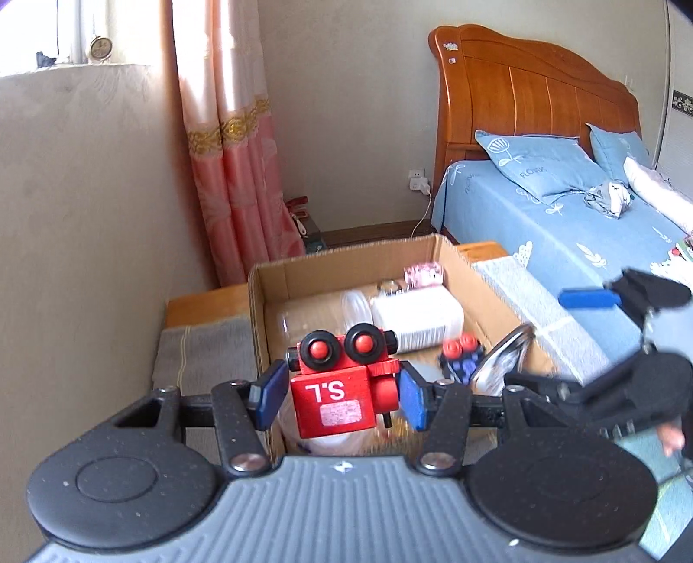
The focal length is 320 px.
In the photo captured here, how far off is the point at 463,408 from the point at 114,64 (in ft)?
1.592

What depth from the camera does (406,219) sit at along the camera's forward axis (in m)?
1.572

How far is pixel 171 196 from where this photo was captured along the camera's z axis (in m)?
0.508

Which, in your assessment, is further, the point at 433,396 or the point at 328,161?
the point at 328,161

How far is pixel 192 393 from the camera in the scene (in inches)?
12.16

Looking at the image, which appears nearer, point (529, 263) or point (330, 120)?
point (529, 263)

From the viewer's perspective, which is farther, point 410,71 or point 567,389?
point 410,71

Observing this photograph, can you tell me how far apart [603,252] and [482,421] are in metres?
0.931

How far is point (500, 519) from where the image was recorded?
4.0cm

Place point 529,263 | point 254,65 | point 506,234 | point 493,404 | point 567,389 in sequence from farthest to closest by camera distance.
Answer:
point 506,234 → point 529,263 → point 254,65 → point 567,389 → point 493,404

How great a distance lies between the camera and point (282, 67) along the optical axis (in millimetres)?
993

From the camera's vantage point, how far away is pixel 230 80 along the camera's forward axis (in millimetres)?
477

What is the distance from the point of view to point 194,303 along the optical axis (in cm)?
42.9

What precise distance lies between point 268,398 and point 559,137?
5.694 ft

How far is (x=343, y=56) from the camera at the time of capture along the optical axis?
1.016 m

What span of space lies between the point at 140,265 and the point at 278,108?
1002mm

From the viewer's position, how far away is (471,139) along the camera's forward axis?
116.2 centimetres

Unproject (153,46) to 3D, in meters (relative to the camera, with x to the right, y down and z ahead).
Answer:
(-0.351, -0.455, 0.391)

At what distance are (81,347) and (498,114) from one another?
150.5 cm

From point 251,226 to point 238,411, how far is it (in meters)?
0.654

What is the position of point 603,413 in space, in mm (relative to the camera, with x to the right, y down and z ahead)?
(130, 61, 112)

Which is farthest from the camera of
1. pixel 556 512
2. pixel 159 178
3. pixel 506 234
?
pixel 506 234

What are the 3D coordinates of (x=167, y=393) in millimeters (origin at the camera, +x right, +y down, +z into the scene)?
(-55, 32, 87)
